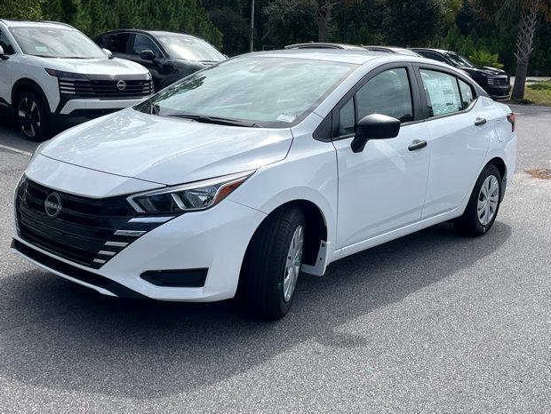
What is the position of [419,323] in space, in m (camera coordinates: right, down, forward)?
(0.91, 0.73, 4.72)

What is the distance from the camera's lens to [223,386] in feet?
12.2

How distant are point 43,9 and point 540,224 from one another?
14890 mm

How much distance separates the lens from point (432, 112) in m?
5.96

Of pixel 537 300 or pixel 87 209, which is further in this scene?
pixel 537 300

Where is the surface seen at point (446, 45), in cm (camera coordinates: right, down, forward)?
(930, -877, 4084)

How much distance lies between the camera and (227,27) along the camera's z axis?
49.8 m

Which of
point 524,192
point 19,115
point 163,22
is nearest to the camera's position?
point 524,192

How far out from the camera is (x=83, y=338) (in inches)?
164

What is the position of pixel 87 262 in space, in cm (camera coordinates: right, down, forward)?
(-102, 30, 409)

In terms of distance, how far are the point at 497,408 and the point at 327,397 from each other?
0.83 meters

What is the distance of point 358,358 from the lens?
4.16 meters

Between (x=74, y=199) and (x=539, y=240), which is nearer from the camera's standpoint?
(x=74, y=199)

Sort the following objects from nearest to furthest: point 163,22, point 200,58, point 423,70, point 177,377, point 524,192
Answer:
point 177,377, point 423,70, point 524,192, point 200,58, point 163,22

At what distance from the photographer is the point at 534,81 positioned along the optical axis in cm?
3859

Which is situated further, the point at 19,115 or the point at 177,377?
the point at 19,115

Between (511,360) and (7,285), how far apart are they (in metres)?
3.18

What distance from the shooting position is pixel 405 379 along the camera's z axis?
155 inches

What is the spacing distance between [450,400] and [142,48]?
11958 mm

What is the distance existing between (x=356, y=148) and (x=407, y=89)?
3.59 ft

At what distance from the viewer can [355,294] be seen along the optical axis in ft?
17.0

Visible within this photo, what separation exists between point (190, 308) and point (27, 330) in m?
0.99

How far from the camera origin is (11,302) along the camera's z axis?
4634 mm
